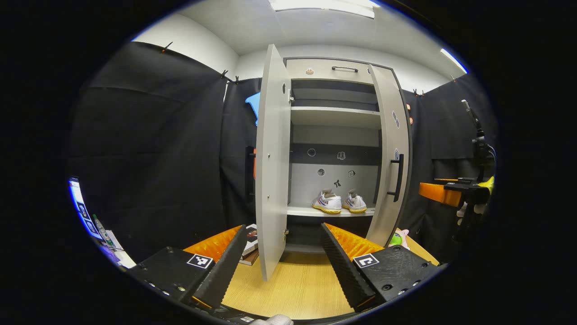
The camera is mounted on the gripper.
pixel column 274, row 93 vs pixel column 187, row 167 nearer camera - Pixel column 274, row 93.
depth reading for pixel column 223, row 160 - 98.2 centimetres.
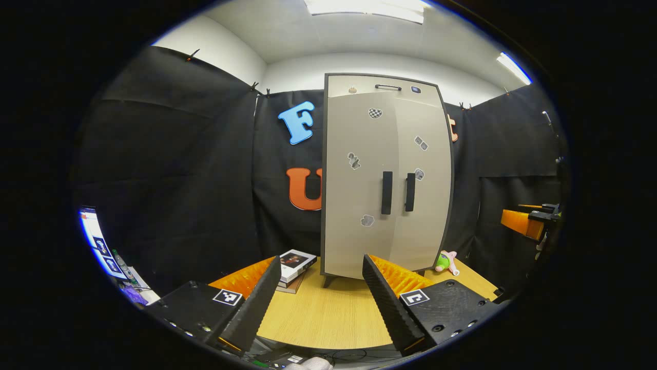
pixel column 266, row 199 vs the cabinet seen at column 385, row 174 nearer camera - The cabinet seen at column 385, row 174.
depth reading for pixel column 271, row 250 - 106.9 centimetres.
